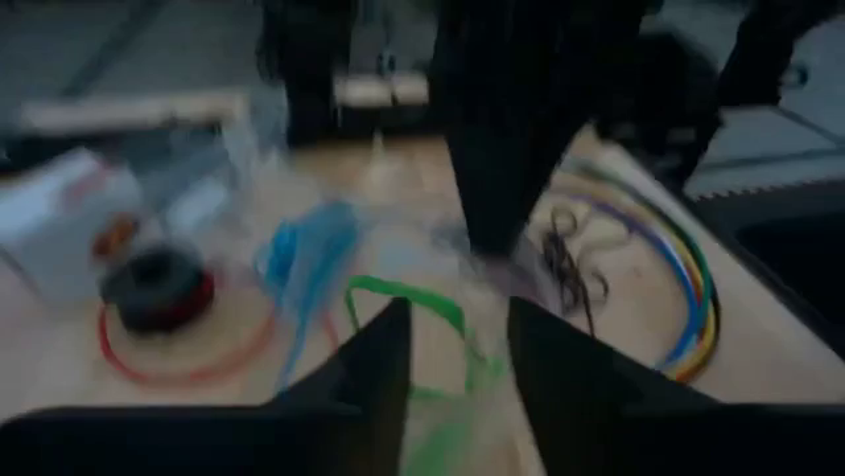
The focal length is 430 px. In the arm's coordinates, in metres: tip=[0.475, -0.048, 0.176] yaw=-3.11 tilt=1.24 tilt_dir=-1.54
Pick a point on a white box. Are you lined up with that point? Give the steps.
White box: at (62, 204)
Going straight down, the gripper lands: below the picture
Gap right in the picture ≈ -0.274 m
Gap up in the picture ≈ 0.184 m
Picture right, in the arm's axes = (cos(yaw), sin(yaw)) = (cos(-3.11), sin(-3.11)) = (-1.000, -0.032)
Picture up, in the arm's axes = (-sin(yaw), cos(yaw)) = (0.032, -1.000)
Move = gap right × picture right + gap up × picture up = -0.274 × (-1.000, -0.032) + 0.184 × (0.032, -1.000) = (0.280, -0.175) m
Goal = tip + move = (0.475, -0.048) + (0.280, -0.175) = (0.755, -0.223) m
Distance to move = √(0.280² + (-0.175)²) = 0.330 m
Lined up (within 0.02 m)? 0.330 ≥ 0.02, so no
